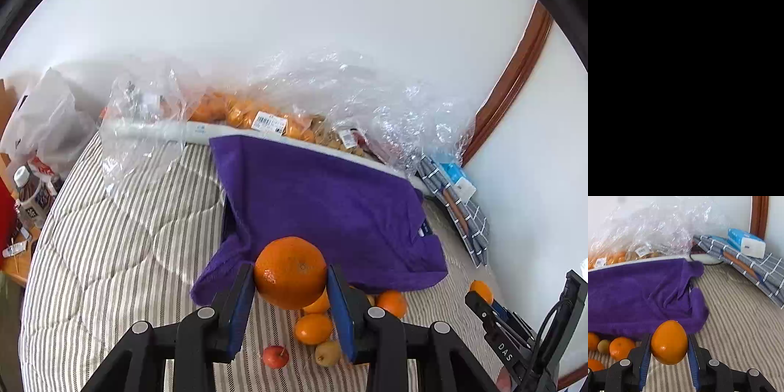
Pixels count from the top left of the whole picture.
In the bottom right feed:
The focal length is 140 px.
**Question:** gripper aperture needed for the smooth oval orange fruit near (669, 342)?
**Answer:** I'd estimate 2.9 cm.

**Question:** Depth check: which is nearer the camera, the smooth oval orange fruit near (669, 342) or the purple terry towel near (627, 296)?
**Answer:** The smooth oval orange fruit is closer.

